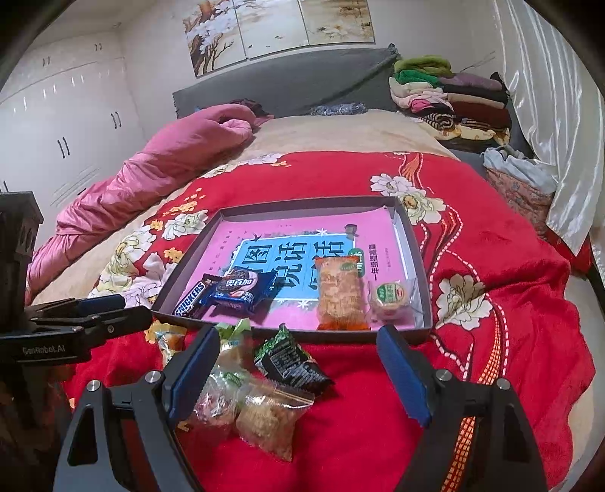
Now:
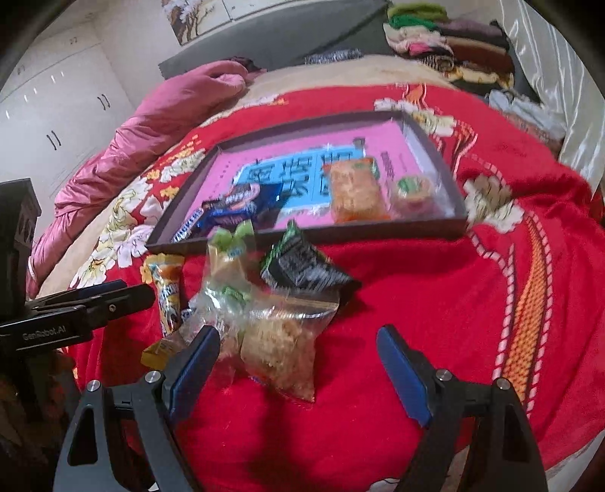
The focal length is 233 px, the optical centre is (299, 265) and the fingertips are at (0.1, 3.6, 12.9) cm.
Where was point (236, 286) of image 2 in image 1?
[234, 372]
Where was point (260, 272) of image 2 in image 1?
[254, 359]
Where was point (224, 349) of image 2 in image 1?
[223, 419]
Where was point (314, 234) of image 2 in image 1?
[300, 335]
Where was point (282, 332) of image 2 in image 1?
[270, 414]
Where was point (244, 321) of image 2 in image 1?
[241, 400]
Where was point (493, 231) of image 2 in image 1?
[458, 330]
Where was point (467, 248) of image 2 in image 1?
[430, 350]
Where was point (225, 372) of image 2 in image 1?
[221, 433]
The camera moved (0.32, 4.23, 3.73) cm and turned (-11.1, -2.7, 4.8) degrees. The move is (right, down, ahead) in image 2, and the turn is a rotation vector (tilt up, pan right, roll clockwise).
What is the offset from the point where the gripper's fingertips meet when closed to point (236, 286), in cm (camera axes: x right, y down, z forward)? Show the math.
In image 1: (234, 372)
Lens distortion: too large to triangulate
Depth ≈ 14.7 cm
Right of the camera = (x − centre x) × depth / focal length = (236 − 299) × 14.7 / 233 = -4.0 cm
Down from the camera = (y − centre y) × depth / focal length = (286 − 265) × 14.7 / 233 = 1.3 cm
From the fingertips = (right, down, depth) − fingertips = (-4.0, 1.3, 14.7) − (0.1, 3.6, 12.9) = (-4.1, -2.3, 1.8) cm
If I closed now, would that point be between the fingertips? no
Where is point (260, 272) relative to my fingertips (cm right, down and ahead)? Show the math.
In image 1: (254, 359)
Lens distortion: too large to triangulate
Depth ≈ 17.2 cm
Right of the camera = (x − centre x) × depth / focal length = (260 − 299) × 17.2 / 233 = -2.9 cm
Down from the camera = (y − centre y) × depth / focal length = (272 − 265) × 17.2 / 233 = 0.5 cm
From the fingertips = (right, down, depth) − fingertips = (-2.9, 0.5, 17.2) − (0.1, 3.6, 12.9) = (-3.0, -3.1, 4.3) cm
If I closed now, would that point be between the fingertips? no
